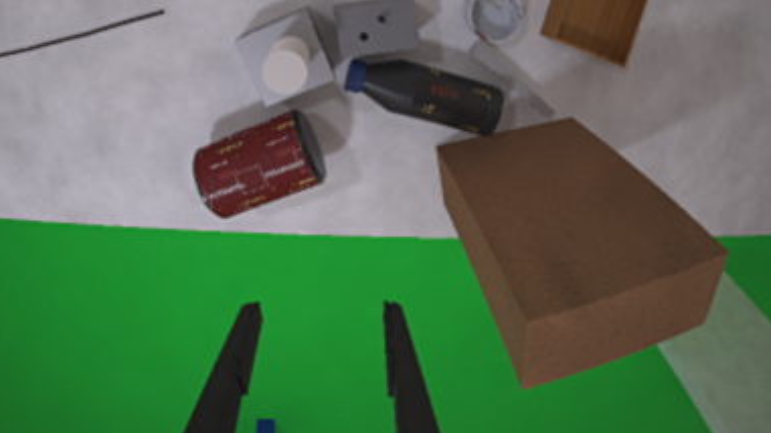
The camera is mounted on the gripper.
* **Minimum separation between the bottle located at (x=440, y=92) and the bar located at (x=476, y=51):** 1cm
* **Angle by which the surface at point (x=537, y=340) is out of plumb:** 88°
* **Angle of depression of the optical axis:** 57°
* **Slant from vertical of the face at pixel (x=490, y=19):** 90°
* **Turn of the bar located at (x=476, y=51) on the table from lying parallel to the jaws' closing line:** 37°
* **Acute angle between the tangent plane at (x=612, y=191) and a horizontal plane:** 90°
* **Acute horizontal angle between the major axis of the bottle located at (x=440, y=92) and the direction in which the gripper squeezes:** 16°
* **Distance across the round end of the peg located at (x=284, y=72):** 3cm
